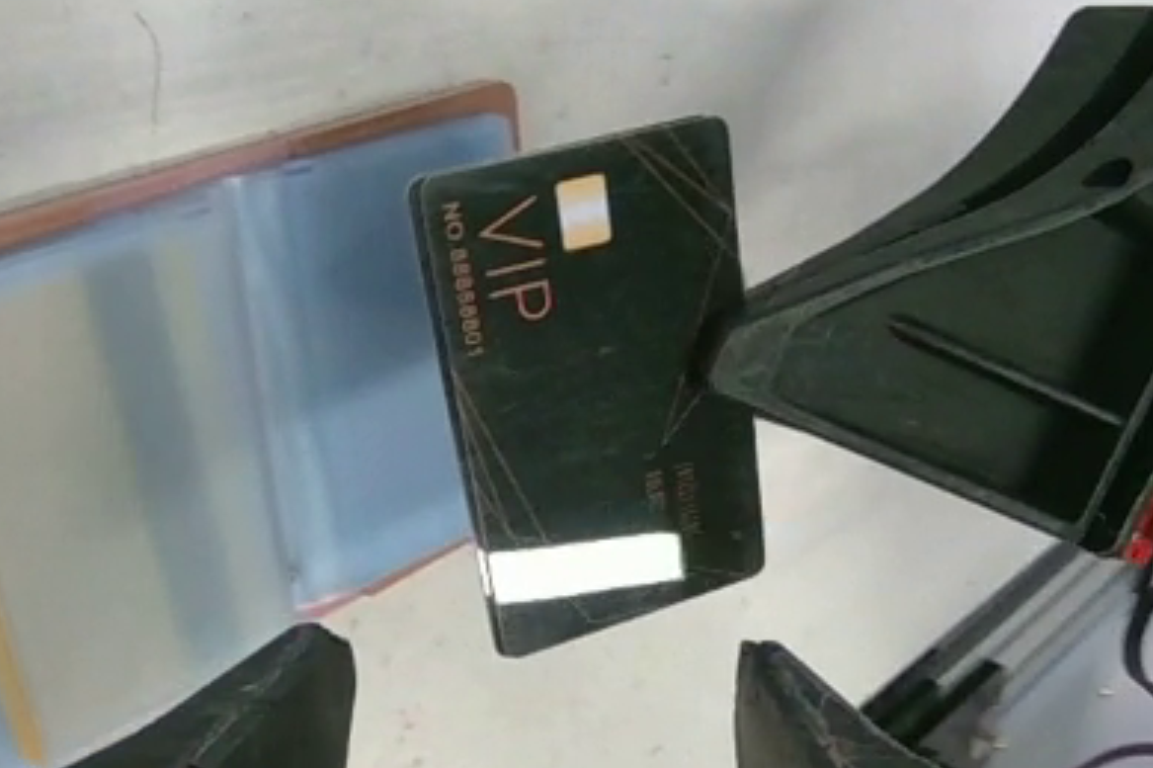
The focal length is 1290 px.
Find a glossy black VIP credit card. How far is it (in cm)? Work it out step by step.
Pixel: (591, 381)
Edge pixels: (564, 146), (648, 610)
Size in the image = √((648 − 564)² + (610 − 146)²) = 472 px
Actual size ≈ 8.3 cm
Distance from the camera = focal length × actual size ÷ size in the image = 1290 × 8.3 ÷ 472 = 22.7 cm
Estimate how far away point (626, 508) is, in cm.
22.4
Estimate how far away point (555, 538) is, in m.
0.221
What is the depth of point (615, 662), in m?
0.389
